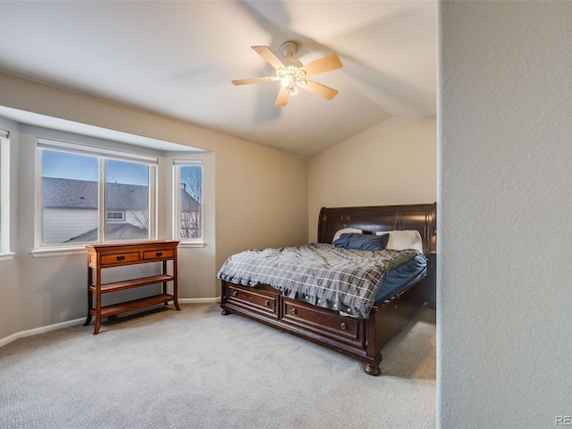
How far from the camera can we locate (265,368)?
2257 millimetres

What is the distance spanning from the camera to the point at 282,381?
6.80 ft

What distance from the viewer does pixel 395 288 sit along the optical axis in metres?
2.59

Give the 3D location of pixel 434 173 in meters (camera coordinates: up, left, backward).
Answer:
(0.65, -2.38, -4.13)

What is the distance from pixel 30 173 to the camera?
3.06 meters

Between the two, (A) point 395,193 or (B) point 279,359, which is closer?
(B) point 279,359

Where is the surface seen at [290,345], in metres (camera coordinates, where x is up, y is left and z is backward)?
(-1.31, -0.05, -2.63)

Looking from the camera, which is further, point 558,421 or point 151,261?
point 151,261

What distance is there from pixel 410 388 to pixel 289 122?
3.52 metres

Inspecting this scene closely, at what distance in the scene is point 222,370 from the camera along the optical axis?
224cm

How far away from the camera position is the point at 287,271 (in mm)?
2756

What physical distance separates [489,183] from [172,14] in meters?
2.42

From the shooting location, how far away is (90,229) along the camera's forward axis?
3546 mm

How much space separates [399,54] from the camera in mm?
2447

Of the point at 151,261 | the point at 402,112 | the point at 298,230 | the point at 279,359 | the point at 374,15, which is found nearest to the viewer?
the point at 374,15

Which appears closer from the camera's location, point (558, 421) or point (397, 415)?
point (558, 421)

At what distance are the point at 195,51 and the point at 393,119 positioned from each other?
3.37 meters

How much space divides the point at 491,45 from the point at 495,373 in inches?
35.2

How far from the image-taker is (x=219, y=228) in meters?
4.07

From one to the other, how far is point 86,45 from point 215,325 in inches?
116

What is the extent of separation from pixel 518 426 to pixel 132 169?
446 cm

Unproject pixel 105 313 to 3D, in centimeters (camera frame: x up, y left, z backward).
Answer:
(-112, 202, -308)

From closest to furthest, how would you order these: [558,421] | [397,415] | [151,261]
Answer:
[558,421] < [397,415] < [151,261]
